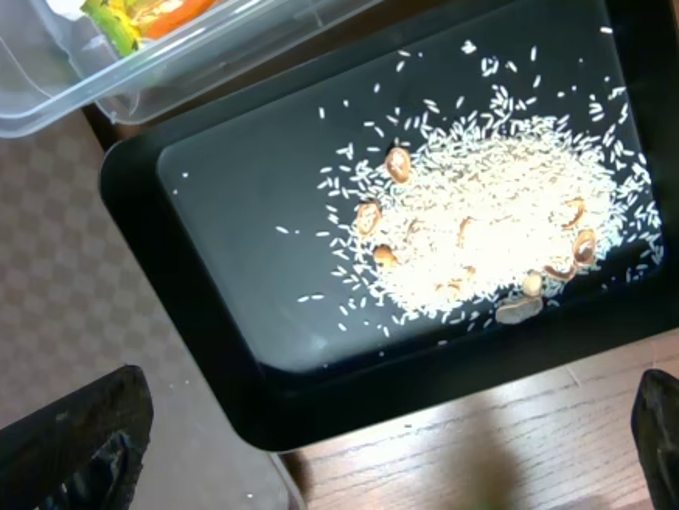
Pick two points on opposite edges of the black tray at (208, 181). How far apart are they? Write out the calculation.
True span ≈ 19.4 cm
Opposite edges: (368, 40), (481, 387)
Span in pixels = √((481 - 368)² + (387 - 40)²) = 365 px
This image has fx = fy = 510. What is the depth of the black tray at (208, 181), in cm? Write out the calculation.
Distance from the camera = focal length × true span / span in pixels = 510 × 19.4 / 365 = 27.1 cm
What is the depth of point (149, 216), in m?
0.266
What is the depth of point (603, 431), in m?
0.323
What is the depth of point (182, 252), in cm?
28.2
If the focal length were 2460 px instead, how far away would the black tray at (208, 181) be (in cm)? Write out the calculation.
Distance from the camera = focal length × true span / span in pixels = 2460 × 19.4 / 365 = 130.8 cm
